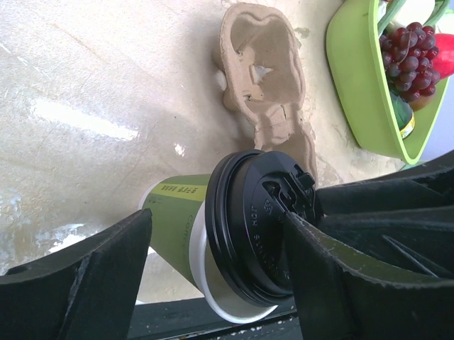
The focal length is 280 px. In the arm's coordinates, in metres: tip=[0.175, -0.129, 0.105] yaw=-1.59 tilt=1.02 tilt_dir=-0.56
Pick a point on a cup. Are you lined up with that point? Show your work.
Cup: pixel (218, 219)
Going straight down, the gripper lands at: (216, 217)
Offset right in the image ~ -0.012 m
Offset up in the image ~ 0.003 m
Image right, in the arm's axes = (cos(yaw), sin(yaw)) = (cos(-1.59), sin(-1.59)) = (-0.019, -1.000)
Image up, in the arm's axes = (-sin(yaw), cos(yaw)) = (1.000, -0.019)
Move = offset right * image right + offset up * image up = -0.012 * (-0.019, -1.000) + 0.003 * (1.000, -0.019) = (0.003, 0.012) m
Target = tip + move = (0.175, -0.129) + (0.003, 0.012) = (0.178, -0.117) m
Distance to move = sqrt(0.003**2 + 0.012**2) = 0.012 m
Lined up (within 0.02 m)? 0.012 < 0.02, so yes
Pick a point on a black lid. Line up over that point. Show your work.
Black lid: pixel (256, 185)
Going straight down, the gripper lands at: (216, 217)
Offset right in the image ~ 0.010 m
Offset up in the image ~ 0.017 m
Image right, in the arm's axes = (cos(yaw), sin(yaw)) = (cos(-1.59), sin(-1.59)) = (-0.019, -1.000)
Image up, in the arm's axes = (-sin(yaw), cos(yaw)) = (1.000, -0.019)
Move = offset right * image right + offset up * image up = 0.010 * (-0.019, -1.000) + 0.017 * (1.000, -0.019) = (0.017, -0.010) m
Target = tip + move = (0.175, -0.129) + (0.017, -0.010) = (0.192, -0.139) m
Distance to move = sqrt(0.017**2 + (-0.010)**2) = 0.01972 m
Lined up to begin with (within 0.02 m)? 0.01972 < 0.02, so yes
